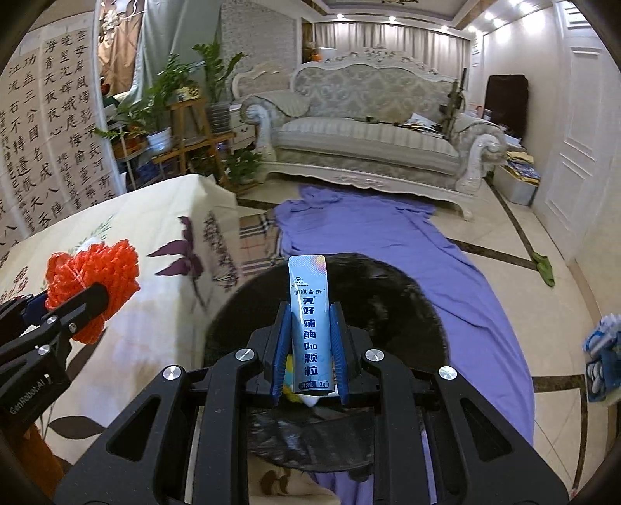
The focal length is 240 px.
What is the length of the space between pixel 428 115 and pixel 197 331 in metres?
2.132

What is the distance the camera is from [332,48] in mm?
3965

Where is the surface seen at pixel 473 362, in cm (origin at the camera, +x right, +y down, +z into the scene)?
(61.2, 42.1, 67.8)

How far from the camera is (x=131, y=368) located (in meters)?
0.134

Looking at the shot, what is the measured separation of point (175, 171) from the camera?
1.423 m

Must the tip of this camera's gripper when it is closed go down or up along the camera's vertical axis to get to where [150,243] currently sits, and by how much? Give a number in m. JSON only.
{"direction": "up", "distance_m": 0.045}

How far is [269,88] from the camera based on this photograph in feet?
9.613

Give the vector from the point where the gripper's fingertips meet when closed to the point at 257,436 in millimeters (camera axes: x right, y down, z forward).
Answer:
(-49, 132, 36)

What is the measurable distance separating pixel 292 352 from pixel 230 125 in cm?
161.8

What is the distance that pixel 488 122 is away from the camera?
106.8cm

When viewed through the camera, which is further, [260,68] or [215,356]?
[260,68]

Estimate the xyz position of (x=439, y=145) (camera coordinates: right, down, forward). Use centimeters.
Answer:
(79.7, -65.3, 123.6)

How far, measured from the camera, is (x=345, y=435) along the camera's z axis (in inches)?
6.83

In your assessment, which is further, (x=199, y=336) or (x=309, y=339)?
(x=199, y=336)

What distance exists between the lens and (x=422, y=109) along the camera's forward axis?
62.44 inches

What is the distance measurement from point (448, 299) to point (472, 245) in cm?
54.2

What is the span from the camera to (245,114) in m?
1.528

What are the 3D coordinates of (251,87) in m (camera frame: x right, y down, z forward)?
(-0.814, -2.217, 2.647)

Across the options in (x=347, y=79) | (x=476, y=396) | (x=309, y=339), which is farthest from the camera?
(x=347, y=79)

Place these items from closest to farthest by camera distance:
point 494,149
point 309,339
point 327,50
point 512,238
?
point 309,339, point 494,149, point 512,238, point 327,50

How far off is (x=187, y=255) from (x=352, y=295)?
231mm

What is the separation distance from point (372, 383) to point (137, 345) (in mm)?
188

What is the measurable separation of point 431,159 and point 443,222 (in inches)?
16.17

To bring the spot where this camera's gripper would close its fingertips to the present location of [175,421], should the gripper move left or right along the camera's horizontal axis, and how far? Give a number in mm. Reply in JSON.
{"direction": "left", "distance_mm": 39}

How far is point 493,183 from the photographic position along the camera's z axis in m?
1.975

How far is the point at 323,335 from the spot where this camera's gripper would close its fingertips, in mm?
20

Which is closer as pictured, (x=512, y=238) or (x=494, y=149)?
(x=494, y=149)
